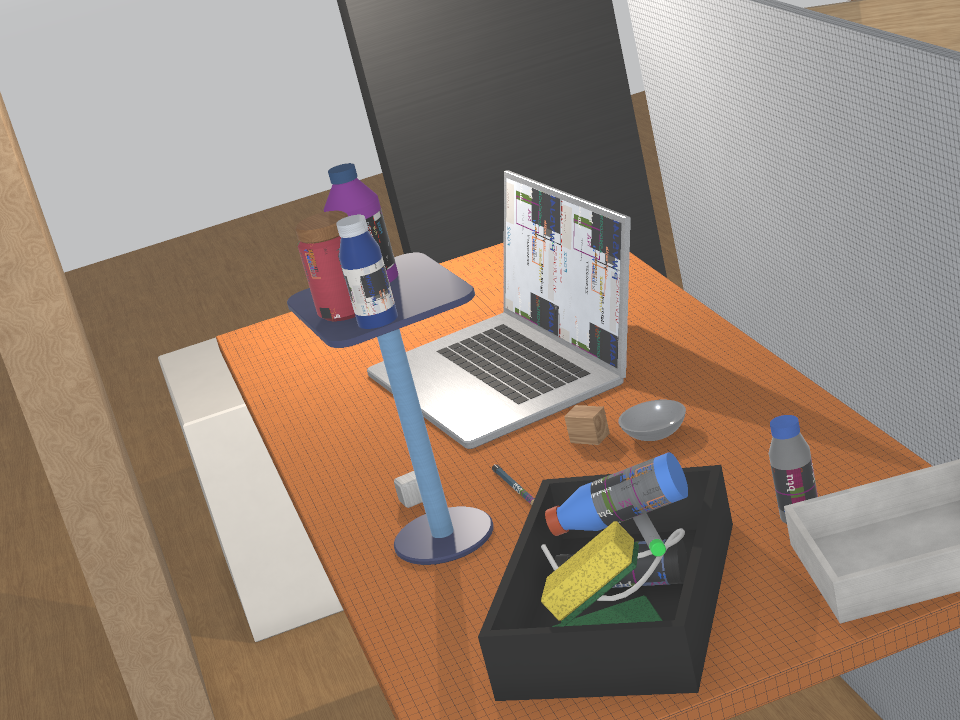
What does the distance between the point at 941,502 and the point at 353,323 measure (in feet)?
2.11

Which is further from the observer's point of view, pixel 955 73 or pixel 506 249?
pixel 506 249

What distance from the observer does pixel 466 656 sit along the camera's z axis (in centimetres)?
170.7

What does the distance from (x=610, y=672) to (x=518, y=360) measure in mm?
808

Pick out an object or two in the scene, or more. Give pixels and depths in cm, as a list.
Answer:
- sponge (590, 573): 158.8 cm
- charger (408, 490): 201.9 cm

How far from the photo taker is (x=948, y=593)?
161.3 centimetres

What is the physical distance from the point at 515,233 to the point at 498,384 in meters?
0.27

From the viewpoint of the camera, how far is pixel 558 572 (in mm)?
1639

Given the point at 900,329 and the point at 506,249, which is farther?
the point at 506,249

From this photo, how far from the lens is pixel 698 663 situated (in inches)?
62.05

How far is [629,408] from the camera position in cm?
208.2

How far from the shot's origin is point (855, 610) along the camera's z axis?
5.273ft

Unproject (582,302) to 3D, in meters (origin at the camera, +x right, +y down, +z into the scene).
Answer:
(0.139, -0.078, 2.273)

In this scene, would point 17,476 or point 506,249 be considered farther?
point 17,476

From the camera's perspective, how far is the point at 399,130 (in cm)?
292.9

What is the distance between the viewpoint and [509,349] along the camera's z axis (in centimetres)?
237.1

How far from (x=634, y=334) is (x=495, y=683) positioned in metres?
0.84

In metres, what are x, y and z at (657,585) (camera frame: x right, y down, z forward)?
(0.184, 0.234, 1.740)
